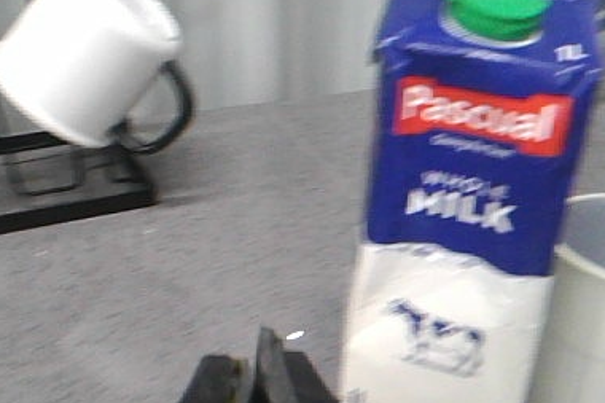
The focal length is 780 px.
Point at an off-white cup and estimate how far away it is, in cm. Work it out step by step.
Pixel: (86, 45)
Opposite edges: (28, 4), (139, 97)
Span in pixels = √((139 − 28)² + (97 − 4)²) = 145 px
Real span ≈ 8.3 cm
Distance = focal length × real span ÷ span in pixels = 780 × 8.3 ÷ 145 = 44.6 cm
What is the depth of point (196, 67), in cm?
70.9
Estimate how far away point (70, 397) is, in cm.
38.3
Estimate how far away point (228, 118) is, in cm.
69.3
